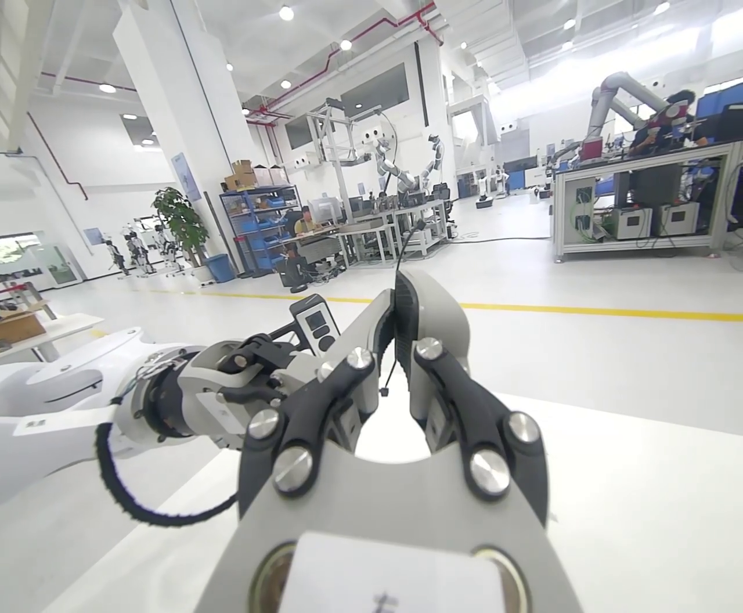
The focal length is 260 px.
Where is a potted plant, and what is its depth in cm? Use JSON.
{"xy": [174, 209], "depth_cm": 406.6}
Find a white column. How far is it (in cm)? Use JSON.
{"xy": [176, 64], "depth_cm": 350.8}
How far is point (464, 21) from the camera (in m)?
4.282
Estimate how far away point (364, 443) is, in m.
0.438
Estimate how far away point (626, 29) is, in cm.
480.1
